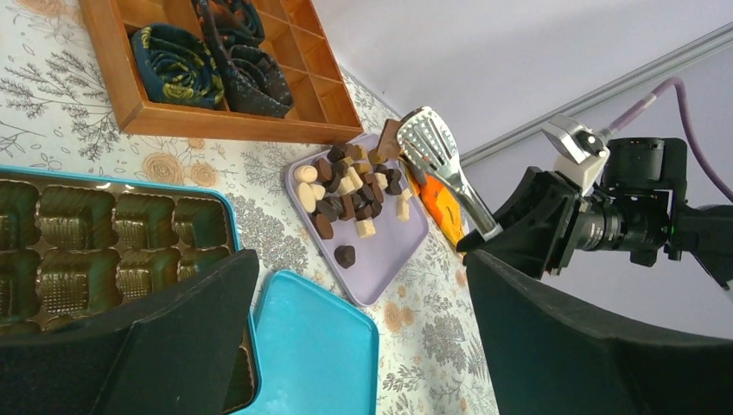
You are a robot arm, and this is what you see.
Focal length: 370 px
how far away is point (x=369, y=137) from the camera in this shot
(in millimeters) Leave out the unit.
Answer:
694
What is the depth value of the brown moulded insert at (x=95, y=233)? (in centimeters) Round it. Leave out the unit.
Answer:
28
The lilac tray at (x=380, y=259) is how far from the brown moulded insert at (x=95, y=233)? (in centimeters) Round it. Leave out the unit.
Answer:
38
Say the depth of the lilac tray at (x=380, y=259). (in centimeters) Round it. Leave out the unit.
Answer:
58
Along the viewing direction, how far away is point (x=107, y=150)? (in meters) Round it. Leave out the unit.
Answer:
0.32
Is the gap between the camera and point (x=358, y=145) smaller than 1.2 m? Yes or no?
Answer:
Yes
